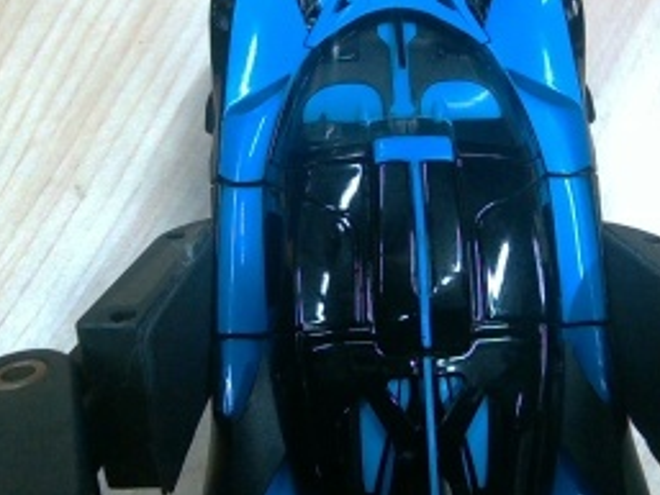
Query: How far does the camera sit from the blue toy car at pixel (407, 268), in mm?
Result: Close to 79 millimetres.
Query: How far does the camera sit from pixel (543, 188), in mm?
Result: I'd say 84 millimetres.
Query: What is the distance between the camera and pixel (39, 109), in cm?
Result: Its depth is about 14.5 centimetres.
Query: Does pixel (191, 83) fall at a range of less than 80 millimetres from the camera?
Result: No
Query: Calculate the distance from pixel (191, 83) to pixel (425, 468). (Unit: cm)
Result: About 11.0 centimetres.
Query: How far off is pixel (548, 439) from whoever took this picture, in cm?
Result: Somewhere near 7.6 centimetres.
